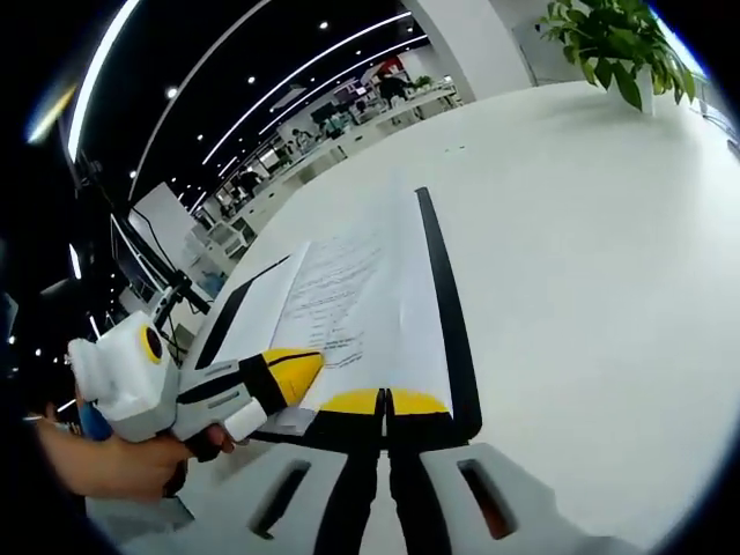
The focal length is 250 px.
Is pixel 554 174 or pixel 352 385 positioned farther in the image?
pixel 554 174

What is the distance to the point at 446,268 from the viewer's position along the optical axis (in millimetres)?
199

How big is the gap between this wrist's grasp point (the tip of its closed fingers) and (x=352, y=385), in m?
0.04

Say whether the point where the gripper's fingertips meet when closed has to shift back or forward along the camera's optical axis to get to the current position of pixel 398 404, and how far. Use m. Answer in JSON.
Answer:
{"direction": "back", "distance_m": 0.033}

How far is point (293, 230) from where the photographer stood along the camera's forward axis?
0.56 meters

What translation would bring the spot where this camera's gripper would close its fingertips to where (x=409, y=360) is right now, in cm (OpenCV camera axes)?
(1.5, -1.4, 2.0)

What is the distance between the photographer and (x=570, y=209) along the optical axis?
16.4cm

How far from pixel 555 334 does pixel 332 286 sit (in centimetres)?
21.2

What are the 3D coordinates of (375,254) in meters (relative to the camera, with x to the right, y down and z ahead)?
(-0.005, -0.030, 0.257)

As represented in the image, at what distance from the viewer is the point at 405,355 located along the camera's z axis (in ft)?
0.49

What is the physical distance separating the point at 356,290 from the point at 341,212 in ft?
0.86

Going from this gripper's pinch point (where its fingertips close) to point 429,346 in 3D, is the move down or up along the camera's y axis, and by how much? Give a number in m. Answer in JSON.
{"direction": "up", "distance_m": 0.022}

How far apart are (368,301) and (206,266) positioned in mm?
4017

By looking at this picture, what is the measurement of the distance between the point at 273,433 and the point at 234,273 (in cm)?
61.3

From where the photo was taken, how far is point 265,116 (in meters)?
4.43

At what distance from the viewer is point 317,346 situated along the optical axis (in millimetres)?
203

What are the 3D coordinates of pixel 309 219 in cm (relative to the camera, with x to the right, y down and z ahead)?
(-16.5, -15.0, 54.3)

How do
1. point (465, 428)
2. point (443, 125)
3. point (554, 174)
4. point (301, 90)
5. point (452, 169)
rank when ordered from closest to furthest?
1. point (465, 428)
2. point (554, 174)
3. point (452, 169)
4. point (443, 125)
5. point (301, 90)

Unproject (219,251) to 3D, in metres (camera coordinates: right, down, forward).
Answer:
(-2.224, -0.435, 2.839)

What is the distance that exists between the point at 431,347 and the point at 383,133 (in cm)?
247.0

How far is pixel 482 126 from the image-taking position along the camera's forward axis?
17.02 inches

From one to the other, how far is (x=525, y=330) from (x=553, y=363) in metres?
0.03

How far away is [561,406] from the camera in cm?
8.8

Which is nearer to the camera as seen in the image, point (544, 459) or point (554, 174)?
point (544, 459)

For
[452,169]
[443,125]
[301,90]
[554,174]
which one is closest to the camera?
[554,174]

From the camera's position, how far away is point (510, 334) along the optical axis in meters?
0.13

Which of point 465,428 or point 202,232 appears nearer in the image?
point 465,428
